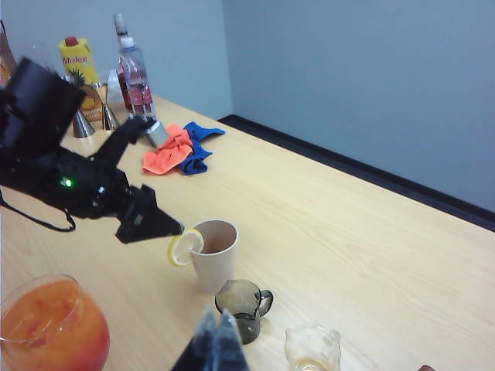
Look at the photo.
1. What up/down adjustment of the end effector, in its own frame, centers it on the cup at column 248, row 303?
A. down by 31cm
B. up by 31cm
A.
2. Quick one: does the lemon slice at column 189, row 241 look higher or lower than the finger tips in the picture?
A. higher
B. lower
A.
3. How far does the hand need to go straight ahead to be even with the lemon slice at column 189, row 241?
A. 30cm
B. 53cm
A.
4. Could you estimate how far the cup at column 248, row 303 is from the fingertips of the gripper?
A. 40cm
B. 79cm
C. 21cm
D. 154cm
A.
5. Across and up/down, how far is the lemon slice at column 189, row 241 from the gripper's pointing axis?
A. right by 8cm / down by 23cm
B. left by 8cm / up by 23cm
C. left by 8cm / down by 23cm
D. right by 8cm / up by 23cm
C.
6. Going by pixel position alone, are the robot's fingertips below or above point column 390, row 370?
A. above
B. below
A.
